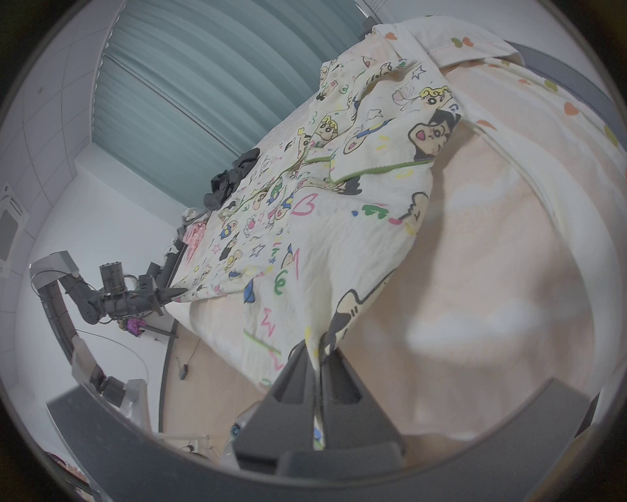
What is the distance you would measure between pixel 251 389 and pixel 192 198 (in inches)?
101.77

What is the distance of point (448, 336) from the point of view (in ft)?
0.212

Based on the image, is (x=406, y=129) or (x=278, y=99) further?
(x=278, y=99)

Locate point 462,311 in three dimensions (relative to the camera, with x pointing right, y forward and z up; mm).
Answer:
(75, 66, -30)

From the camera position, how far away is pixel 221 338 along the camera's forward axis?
207mm

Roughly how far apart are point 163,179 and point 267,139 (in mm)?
2076

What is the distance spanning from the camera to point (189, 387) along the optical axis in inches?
42.95

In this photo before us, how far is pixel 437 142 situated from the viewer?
9.3 centimetres

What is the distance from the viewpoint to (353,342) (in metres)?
0.097

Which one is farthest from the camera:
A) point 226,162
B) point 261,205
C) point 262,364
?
point 226,162

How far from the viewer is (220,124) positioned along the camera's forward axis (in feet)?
4.283

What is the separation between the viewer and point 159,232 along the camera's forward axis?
2014 mm

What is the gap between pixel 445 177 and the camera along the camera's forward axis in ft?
0.327

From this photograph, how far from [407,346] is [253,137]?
193.0 centimetres

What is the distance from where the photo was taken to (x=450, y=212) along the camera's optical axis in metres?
0.090

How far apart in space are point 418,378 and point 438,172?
138 millimetres

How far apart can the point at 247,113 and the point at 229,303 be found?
1757 mm

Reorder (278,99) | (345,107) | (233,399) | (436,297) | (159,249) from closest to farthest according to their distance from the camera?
(436,297)
(345,107)
(233,399)
(278,99)
(159,249)

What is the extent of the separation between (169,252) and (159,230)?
0.371m

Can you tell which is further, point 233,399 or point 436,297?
point 233,399

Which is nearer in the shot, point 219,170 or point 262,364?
point 262,364

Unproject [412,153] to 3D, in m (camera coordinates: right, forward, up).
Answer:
(0.067, 0.094, 0.065)

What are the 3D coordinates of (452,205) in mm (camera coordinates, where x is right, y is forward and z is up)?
(91, 90, 30)
